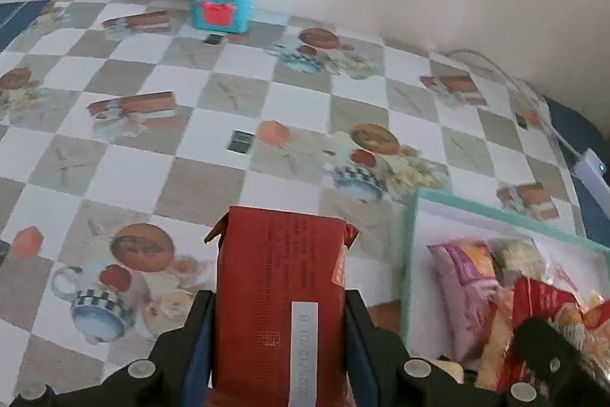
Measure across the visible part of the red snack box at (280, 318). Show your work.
Physical span: about 3.9 cm
Edges: (215, 318), (343, 318)
Apparent span = 343 - 215 = 128 px
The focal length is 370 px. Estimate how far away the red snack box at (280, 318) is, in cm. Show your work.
Distance = focal length * physical span / apparent span = 370 * 3.9 / 128 = 11.3 cm
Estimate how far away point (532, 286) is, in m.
0.146
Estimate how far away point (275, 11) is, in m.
0.465
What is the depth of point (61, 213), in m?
0.276
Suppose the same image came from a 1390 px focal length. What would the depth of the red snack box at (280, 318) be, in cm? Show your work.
Distance = focal length * physical span / apparent span = 1390 * 3.9 / 128 = 42.4 cm
